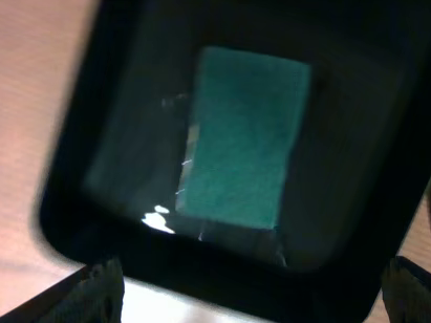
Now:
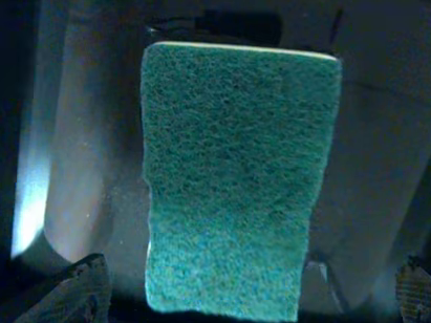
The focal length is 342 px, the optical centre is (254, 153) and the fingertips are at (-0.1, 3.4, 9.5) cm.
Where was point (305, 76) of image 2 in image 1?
[290, 72]
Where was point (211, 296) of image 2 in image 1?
[221, 207]
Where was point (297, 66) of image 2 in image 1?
[286, 66]
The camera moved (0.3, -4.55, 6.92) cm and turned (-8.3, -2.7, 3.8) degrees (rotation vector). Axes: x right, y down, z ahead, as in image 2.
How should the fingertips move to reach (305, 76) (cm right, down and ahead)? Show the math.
Same point in image 1: (290, 72)
Lens distortion: small
Corrected for the turn = (290, 72) rotated by (8.3, 2.7, -3.8) degrees = (301, 14)
Parallax in y = 14 - 76 = -62 px
Pixels from centre = 14 - 153 = -139 px
Depth = (focal length · move down - pixels from centre · move ahead) / parallax = (342 · (-4.55) - (-139) · 6.92) / (-62) = (-1556.1 - (-961.88)) / (-62) = -594.22 / (-62) = 9.6 cm
Right of the camera = (x - centre x) · depth / focal length = (305 - 254) · 9.6 / 342 = 1.4 cm
Down from the camera = (y - centre y) · depth / focal length = (76 - 153) · 9.6 / 342 = -2.2 cm
Offset = (right, down, depth) - fingertips = (1.4, -2.2, 9.6) - (-0.1, 3.4, 9.5) = (1.5, -5.6, 0.1) cm
Between the fingers? no
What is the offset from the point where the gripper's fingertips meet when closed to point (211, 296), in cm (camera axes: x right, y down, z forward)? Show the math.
Same point in image 1: (221, 207)
Lens distortion: small
Corrected for the turn = (221, 207) rotated by (8.3, 2.7, -3.8) degrees = (239, 158)
Parallax in y = 158 - 296 = -138 px
Pixels from centre = 158 - 153 = 5 px
Depth = (focal length · move down - pixels from centre · move ahead) / parallax = (342 · (-4.55) - 5 · 6.92) / (-138) = (-1556.1 - 34.6) / (-138) = -1590.7 / (-138) = 11.5 cm
Right of the camera = (x - centre x) · depth / focal length = (211 - 254) · 11.5 / 342 = -1.4 cm
Down from the camera = (y - centre y) · depth / focal length = (296 - 153) · 11.5 / 342 = 4.8 cm
Offset = (right, down, depth) - fingertips = (-1.4, 4.8, 11.5) - (-0.1, 3.4, 9.5) = (-1.3, 1.4, 2.0) cm
Between the fingers? no
